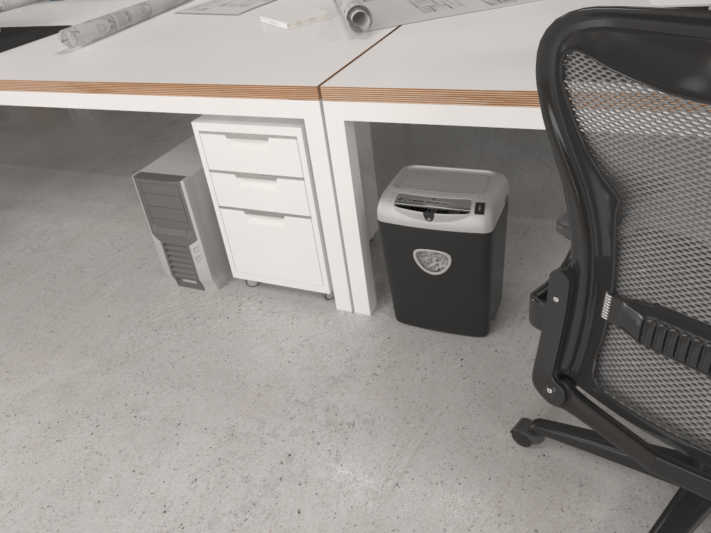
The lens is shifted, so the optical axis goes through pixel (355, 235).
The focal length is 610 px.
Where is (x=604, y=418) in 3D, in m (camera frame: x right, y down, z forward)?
(0.41, 0.30, 1.00)

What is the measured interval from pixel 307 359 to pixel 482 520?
71 cm

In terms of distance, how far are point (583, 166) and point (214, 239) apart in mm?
1521

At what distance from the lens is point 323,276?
6.58ft

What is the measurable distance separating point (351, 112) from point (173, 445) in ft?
3.31

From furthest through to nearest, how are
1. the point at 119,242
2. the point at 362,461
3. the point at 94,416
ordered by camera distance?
1. the point at 119,242
2. the point at 94,416
3. the point at 362,461

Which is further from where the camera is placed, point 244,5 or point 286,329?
point 244,5

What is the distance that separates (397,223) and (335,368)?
473 millimetres

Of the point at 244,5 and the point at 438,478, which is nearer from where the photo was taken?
the point at 438,478

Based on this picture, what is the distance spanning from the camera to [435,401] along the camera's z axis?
65.5 inches

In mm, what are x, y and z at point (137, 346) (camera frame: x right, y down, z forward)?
(-717, 366, 2019)

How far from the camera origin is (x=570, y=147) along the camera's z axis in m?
0.94

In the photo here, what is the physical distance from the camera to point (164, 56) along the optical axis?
7.04ft

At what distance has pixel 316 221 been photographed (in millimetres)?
1895

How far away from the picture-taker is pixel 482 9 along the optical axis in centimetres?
217

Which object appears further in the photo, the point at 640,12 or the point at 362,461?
the point at 362,461

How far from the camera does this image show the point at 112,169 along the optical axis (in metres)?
3.36

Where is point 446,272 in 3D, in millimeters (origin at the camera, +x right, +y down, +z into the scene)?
(260, 105, 1749)

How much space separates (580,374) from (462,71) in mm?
870

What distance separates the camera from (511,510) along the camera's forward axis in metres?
1.37

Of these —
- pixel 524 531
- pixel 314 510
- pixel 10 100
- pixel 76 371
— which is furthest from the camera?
pixel 10 100

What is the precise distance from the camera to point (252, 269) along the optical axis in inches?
83.8

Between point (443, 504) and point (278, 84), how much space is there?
1151 mm
